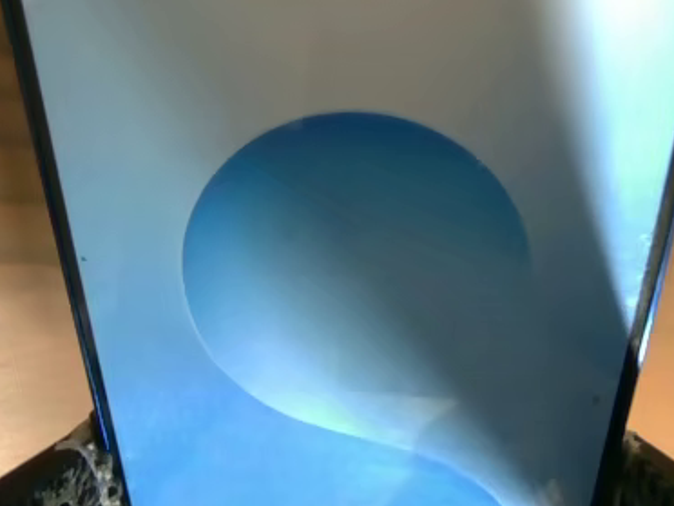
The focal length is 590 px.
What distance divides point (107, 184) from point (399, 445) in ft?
0.18

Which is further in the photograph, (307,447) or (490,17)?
(307,447)

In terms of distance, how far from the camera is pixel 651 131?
0.07 metres

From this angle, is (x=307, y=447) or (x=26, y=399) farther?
(x=26, y=399)

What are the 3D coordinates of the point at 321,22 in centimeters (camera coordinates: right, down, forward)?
(-0.2, -2.5, 6.5)

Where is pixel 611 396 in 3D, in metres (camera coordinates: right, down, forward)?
(0.039, 0.020, 0.081)

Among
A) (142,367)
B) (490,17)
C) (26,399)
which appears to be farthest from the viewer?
(26,399)

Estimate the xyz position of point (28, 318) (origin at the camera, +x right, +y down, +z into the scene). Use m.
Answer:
(-0.081, 0.017, 0.157)

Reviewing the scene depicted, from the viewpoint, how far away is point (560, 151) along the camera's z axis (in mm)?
69

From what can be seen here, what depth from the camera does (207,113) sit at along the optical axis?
70 mm

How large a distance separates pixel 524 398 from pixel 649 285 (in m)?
0.02

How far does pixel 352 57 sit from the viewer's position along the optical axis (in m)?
0.07

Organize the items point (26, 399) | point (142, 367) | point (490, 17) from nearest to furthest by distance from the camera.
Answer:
1. point (490, 17)
2. point (142, 367)
3. point (26, 399)

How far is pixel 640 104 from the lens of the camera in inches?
2.60

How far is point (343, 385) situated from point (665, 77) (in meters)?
0.06

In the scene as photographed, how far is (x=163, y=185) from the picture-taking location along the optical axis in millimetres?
74

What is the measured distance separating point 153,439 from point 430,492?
43mm

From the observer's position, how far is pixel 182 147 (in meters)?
0.07

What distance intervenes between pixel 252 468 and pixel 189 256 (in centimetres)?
3.5

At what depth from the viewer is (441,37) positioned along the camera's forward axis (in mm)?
65

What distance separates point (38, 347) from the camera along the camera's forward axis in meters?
0.16

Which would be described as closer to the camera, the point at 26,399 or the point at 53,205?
the point at 53,205
